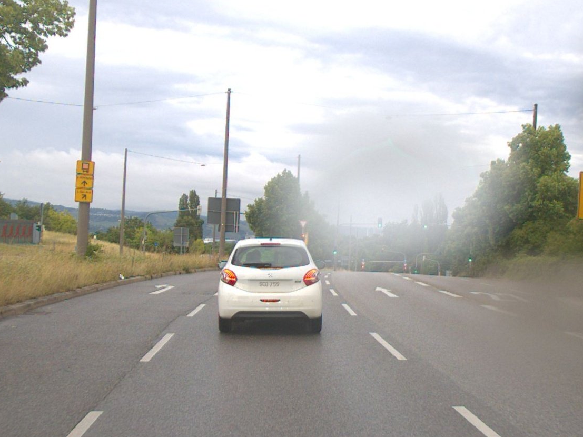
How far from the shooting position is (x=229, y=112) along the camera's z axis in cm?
6061

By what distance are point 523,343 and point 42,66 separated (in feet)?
39.4

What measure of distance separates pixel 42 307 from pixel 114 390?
10.2 m

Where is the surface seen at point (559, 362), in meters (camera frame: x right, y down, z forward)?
(3.43, 1.76, 10.84)

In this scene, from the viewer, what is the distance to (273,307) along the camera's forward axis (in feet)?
41.3

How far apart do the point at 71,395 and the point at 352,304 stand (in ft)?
39.9

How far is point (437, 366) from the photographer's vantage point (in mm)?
10449

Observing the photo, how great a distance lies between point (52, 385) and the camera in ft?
28.8

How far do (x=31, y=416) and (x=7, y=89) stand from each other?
1185 centimetres

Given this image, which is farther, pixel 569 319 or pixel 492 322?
pixel 569 319

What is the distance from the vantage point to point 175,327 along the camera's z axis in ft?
47.1

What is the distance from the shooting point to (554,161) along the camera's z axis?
176 ft

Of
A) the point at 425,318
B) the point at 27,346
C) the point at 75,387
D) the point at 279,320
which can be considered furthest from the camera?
the point at 425,318

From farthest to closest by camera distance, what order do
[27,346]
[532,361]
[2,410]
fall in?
[27,346] > [532,361] > [2,410]

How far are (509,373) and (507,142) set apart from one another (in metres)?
48.1

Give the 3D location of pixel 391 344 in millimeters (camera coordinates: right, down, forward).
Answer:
(1438, 1724, 12207)

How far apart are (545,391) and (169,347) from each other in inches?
207

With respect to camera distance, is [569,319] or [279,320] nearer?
[279,320]

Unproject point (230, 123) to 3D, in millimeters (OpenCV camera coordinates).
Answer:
(-4349, -6411, 60481)

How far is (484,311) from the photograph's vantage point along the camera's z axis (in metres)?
18.2

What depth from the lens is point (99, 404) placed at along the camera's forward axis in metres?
7.72

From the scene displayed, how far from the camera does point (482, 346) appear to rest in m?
12.2

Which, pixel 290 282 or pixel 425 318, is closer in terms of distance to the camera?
pixel 290 282
